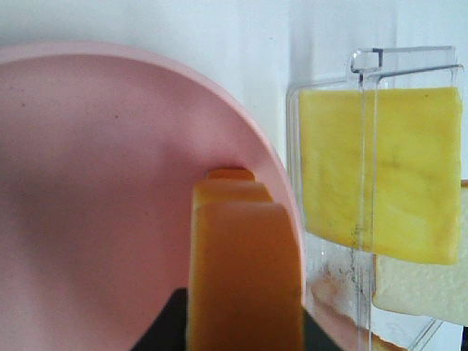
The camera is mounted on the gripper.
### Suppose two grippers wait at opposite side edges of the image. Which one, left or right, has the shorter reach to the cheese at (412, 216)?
Right.

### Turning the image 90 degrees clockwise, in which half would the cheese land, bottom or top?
Bottom.

